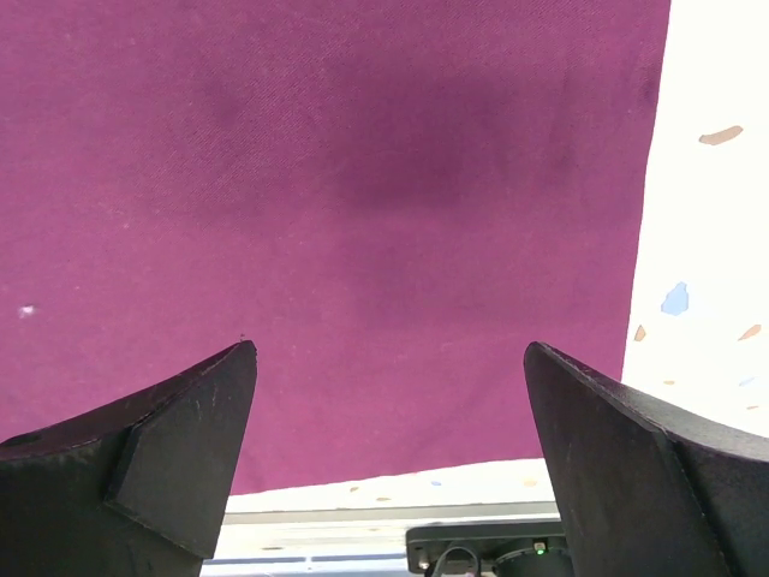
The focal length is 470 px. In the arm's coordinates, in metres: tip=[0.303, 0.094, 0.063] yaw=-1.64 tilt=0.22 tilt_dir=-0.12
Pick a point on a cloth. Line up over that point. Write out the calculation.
Cloth: pixel (388, 191)
Where the gripper would land: (389, 260)
Error right in the image ≈ 0.001 m
Error up in the image ≈ 0.030 m
Image right, in the arm's axes = (cos(yaw), sin(yaw)) = (cos(-1.64), sin(-1.64)) = (-0.069, -0.998)
Image up, in the arm's axes = (-sin(yaw), cos(yaw)) = (0.998, -0.069)
Move = error right × image right + error up × image up = 0.001 × (-0.069, -0.998) + 0.030 × (0.998, -0.069) = (0.030, -0.003) m
Target = tip + move = (0.303, 0.094) + (0.030, -0.003) = (0.333, 0.091) m
Length of the move = √(0.030² + (-0.003)²) = 0.030 m
Lined up before the move (within 0.02 m)? 0.030 ≥ 0.02, so no
